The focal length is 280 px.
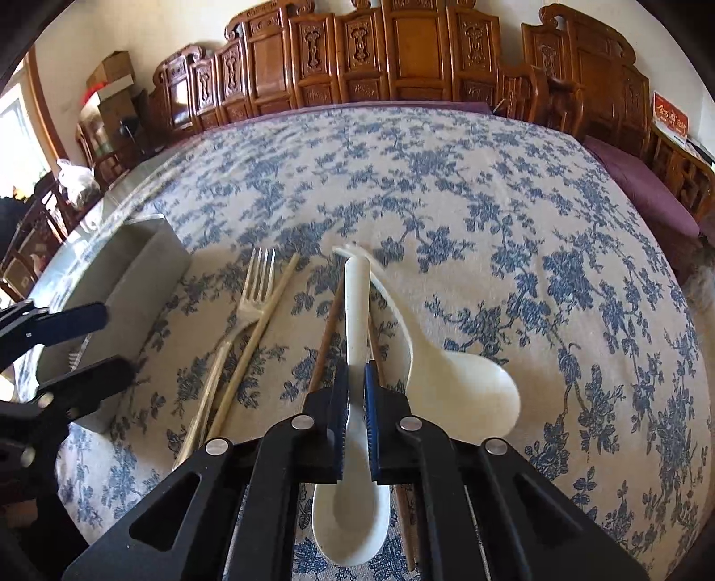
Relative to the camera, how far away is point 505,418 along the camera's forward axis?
12.1 cm

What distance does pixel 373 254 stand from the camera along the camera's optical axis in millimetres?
210

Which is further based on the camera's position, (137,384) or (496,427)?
(137,384)

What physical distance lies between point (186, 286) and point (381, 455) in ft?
0.756

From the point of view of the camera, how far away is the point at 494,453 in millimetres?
63

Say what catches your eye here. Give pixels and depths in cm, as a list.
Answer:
- larger white ladle-shaped spoon [460,393]: 13.5 cm
- blue-and-white floral tablecloth [469,188]: 25.3 cm
- small white ceramic soup spoon [356,340]: 12.8 cm

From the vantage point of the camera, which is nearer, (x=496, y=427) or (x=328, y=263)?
(x=496, y=427)

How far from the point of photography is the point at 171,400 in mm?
154

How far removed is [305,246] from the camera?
0.227 metres

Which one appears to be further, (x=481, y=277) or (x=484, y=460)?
(x=481, y=277)

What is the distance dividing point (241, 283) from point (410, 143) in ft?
0.986

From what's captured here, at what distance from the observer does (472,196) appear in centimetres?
24.4

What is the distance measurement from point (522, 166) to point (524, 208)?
0.111 m

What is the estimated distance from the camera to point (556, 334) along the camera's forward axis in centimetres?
14.7

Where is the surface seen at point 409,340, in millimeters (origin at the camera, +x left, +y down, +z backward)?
(-31, 23, -158)

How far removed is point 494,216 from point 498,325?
0.388 feet

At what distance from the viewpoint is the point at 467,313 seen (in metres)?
0.168

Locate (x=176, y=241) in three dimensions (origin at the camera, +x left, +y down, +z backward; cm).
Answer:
(17.0, -5.8, -21.7)
